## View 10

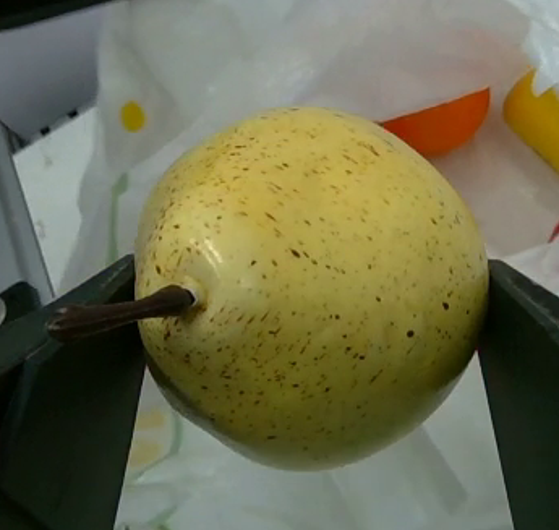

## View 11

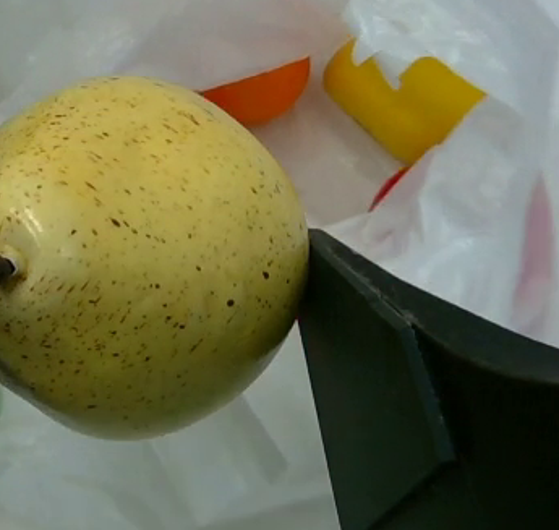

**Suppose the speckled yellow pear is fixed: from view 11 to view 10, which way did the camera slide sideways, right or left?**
left

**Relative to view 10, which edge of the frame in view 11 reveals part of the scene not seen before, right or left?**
right

